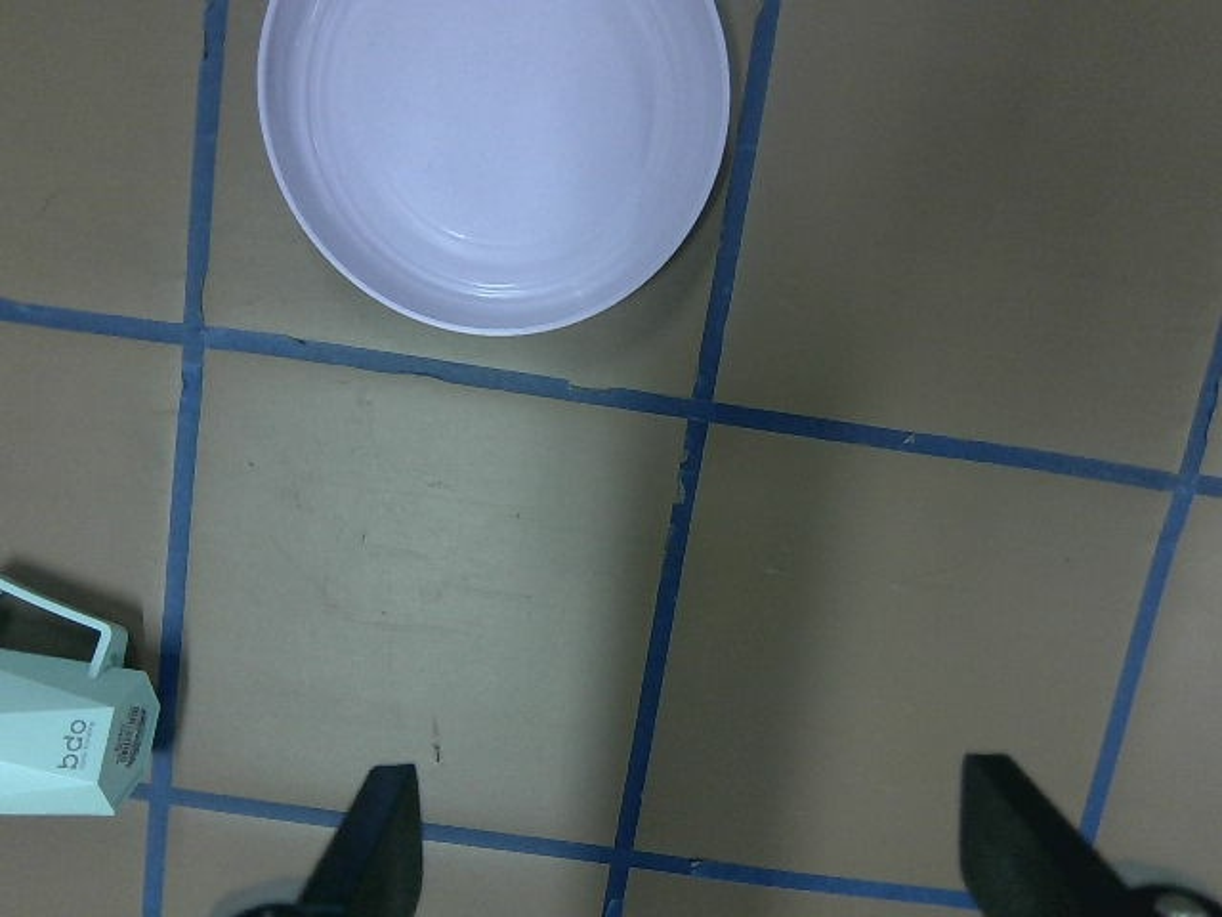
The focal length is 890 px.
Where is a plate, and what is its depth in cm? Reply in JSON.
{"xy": [499, 163], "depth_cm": 40.1}
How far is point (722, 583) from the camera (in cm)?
44.2
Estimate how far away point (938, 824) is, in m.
0.47
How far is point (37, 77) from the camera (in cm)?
39.7
